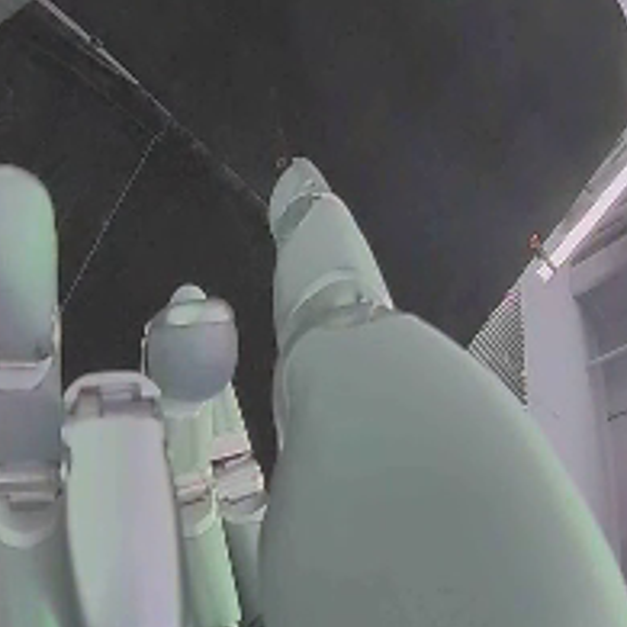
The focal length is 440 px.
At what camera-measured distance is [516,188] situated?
1.076 meters

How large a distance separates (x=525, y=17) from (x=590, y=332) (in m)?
2.255

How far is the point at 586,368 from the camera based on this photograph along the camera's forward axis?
2415 mm

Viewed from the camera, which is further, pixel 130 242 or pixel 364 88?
pixel 364 88

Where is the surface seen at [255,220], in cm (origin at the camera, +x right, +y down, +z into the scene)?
(-13.2, -17.2, 98.6)

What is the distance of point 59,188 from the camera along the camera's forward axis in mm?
733

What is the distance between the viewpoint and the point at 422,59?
0.928m

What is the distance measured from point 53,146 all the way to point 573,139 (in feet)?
4.057

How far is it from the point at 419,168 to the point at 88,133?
759 mm

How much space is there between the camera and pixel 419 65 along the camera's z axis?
0.934 meters

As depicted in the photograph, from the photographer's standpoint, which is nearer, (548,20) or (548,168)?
(548,20)

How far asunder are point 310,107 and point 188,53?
0.956 feet

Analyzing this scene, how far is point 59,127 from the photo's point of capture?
2.487 feet

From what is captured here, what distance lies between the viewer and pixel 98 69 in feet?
2.742

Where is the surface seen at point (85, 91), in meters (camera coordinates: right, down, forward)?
(-0.478, -0.383, 0.807)

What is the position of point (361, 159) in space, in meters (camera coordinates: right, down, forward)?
(0.115, -0.299, 1.023)

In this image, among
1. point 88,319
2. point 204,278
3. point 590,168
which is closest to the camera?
point 88,319

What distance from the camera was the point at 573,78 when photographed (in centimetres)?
94.8

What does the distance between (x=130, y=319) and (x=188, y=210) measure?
23.6cm

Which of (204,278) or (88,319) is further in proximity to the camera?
(204,278)

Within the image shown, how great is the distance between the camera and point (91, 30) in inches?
32.78

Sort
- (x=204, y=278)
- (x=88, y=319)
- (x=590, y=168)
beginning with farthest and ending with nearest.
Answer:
(x=590, y=168)
(x=204, y=278)
(x=88, y=319)

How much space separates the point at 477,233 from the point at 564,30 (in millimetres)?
489
